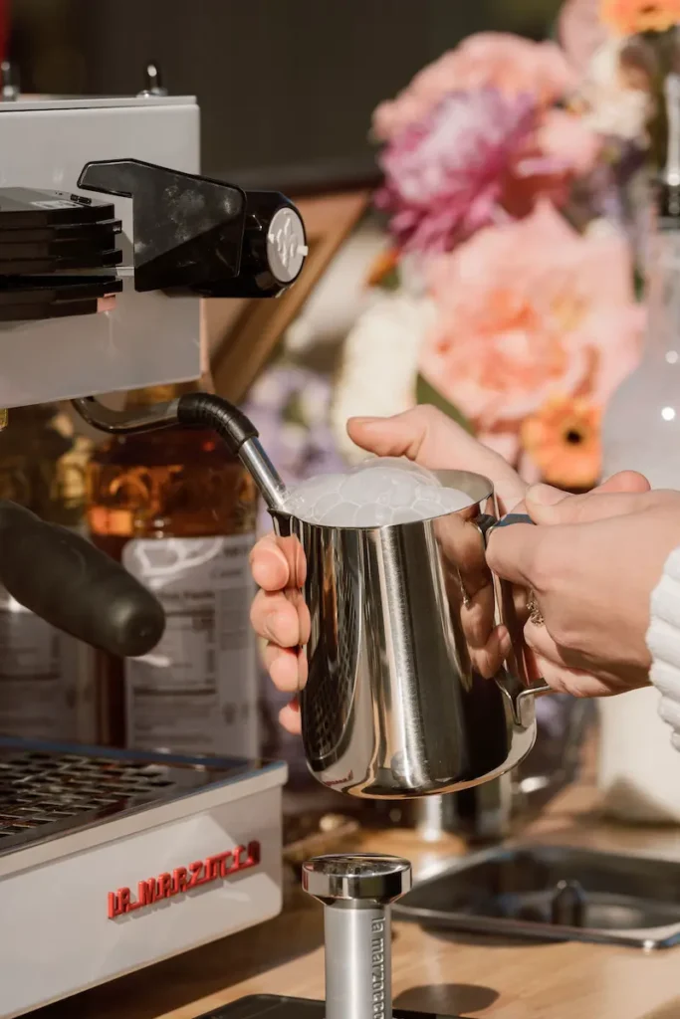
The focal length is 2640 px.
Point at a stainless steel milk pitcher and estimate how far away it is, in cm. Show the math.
Position in the image: (389, 630)
Endpoints: (210, 393), (496, 776)
Apparent size = sqrt((496 - 210)^2 + (776 - 393)^2) = 478 px
True size ≈ 15.8 cm
Depth = focal length * true size / apparent size = 2640 * 15.8 / 478 = 87.3 cm
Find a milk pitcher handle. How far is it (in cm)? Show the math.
Position in the image: (486, 531)
Endpoints: (499, 520), (532, 696)
Apparent size = sqrt((532 - 499)^2 + (696 - 520)^2) = 179 px
True size ≈ 6.0 cm
Depth = focal length * true size / apparent size = 2640 * 6.0 / 179 = 88.5 cm
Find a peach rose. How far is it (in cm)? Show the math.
Position in the image: (530, 321)
Endpoints: (444, 396), (624, 240)
Apparent size = sqrt((624 - 444)^2 + (396 - 240)^2) = 238 px
True size ≈ 11.2 cm
Depth = focal length * true size / apparent size = 2640 * 11.2 / 238 = 124.2 cm
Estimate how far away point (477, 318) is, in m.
1.24
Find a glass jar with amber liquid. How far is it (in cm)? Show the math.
Position in the image: (190, 580)
Endpoints: (163, 387), (194, 751)
Apparent size = sqrt((194 - 163)^2 + (751 - 387)^2) = 365 px
True size ≈ 14.8 cm
Depth = focal length * true size / apparent size = 2640 * 14.8 / 365 = 107.0 cm
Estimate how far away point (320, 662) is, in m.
0.88
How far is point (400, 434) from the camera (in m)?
1.02
